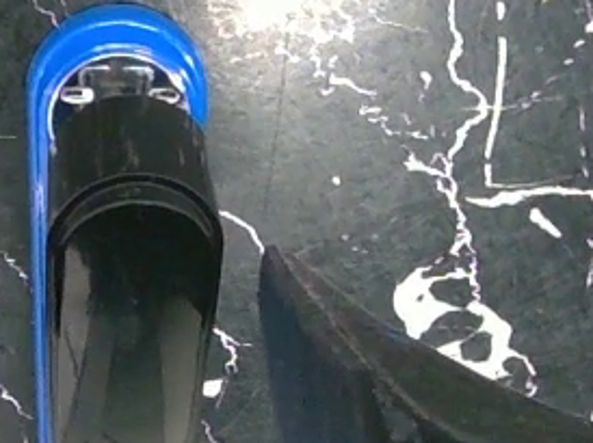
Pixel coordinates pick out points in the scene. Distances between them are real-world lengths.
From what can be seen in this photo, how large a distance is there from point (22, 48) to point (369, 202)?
0.087m

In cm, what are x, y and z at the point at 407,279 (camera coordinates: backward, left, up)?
(-21.7, -2.6, -1.4)

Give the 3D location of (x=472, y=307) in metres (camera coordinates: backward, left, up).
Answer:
(-0.227, -0.043, -0.021)

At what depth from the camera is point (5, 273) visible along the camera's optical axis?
189 mm

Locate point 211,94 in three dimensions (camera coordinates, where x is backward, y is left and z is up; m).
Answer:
(-0.180, 0.018, 0.027)

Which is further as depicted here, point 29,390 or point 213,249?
point 29,390

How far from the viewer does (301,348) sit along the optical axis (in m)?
0.123

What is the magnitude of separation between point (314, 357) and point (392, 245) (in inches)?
3.94

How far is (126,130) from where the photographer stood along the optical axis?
0.450ft

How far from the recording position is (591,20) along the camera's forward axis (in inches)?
7.65

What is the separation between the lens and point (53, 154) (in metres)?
0.146

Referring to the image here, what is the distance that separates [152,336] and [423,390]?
0.185 ft

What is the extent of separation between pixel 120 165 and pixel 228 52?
5.6cm

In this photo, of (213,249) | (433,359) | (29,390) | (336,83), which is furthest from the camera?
(29,390)

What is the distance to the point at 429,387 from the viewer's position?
0.293 ft

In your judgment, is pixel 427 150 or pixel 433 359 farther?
pixel 427 150

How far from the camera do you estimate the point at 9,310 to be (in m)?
0.194

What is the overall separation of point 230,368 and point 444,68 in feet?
0.295

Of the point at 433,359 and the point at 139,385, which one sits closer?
the point at 433,359

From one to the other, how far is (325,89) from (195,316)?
0.072 metres

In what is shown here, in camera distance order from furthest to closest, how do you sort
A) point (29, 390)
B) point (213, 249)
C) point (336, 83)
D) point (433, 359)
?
point (29, 390) → point (336, 83) → point (213, 249) → point (433, 359)

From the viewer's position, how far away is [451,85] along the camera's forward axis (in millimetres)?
193

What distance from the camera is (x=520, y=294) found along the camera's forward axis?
0.748ft
